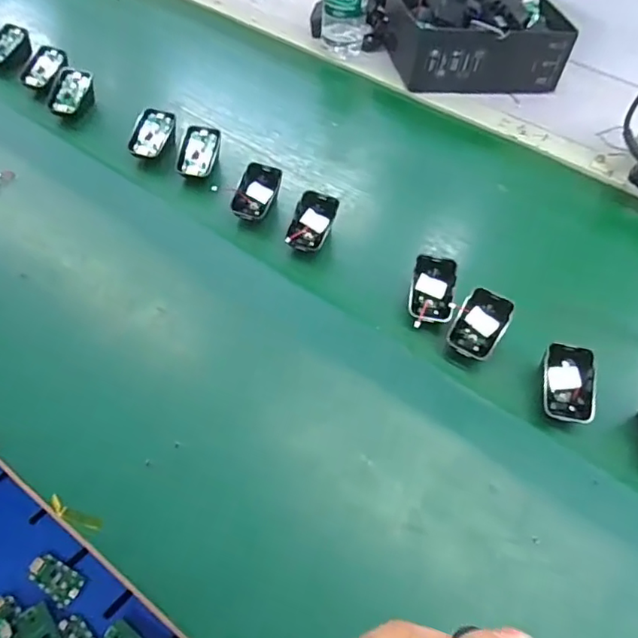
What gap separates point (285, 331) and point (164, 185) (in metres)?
0.275

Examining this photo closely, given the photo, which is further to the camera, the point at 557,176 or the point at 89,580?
the point at 557,176

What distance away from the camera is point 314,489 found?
0.439m

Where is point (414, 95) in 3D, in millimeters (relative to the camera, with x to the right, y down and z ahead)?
(145, -338, 805)

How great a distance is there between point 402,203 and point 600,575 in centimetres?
44.4

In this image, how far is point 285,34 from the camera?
0.887m

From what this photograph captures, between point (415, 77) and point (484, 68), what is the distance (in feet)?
0.330

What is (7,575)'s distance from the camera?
589 mm

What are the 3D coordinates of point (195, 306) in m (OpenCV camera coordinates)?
(-0.124, -0.012, 0.537)

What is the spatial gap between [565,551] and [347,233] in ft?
1.259

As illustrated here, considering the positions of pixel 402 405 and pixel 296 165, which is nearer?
pixel 402 405

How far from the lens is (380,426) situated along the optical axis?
472 mm

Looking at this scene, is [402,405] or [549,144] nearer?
[402,405]

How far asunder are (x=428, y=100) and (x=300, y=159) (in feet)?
0.802

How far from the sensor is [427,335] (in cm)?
53.4

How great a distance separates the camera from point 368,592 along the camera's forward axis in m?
0.399

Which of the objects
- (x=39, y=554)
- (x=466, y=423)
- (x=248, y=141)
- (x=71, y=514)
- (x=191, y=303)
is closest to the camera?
(x=71, y=514)

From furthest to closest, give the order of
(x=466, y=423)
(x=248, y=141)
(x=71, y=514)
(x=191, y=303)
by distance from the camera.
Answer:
(x=248, y=141), (x=191, y=303), (x=466, y=423), (x=71, y=514)

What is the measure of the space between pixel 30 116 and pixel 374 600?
2.404 ft

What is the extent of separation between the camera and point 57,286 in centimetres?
53.7

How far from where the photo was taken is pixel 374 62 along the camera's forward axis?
86.6 centimetres

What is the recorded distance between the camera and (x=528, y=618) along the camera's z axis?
1.302ft

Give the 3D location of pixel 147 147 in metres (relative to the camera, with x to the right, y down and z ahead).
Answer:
(-0.212, -0.211, 0.656)
